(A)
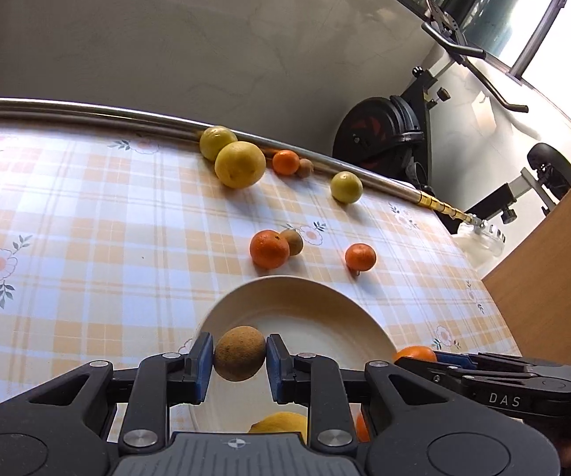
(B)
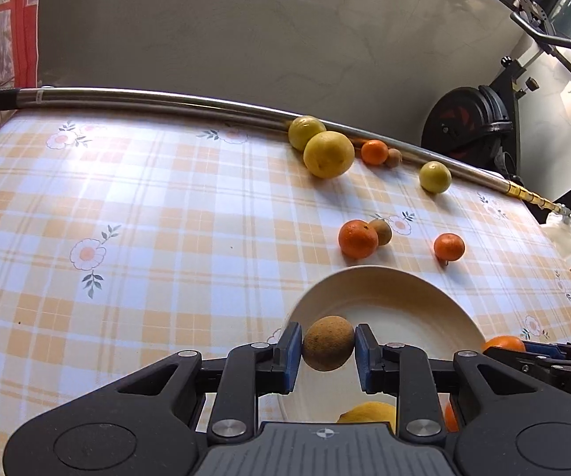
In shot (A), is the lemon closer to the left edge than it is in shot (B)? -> Yes.
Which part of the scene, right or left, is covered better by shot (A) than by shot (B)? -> Right.
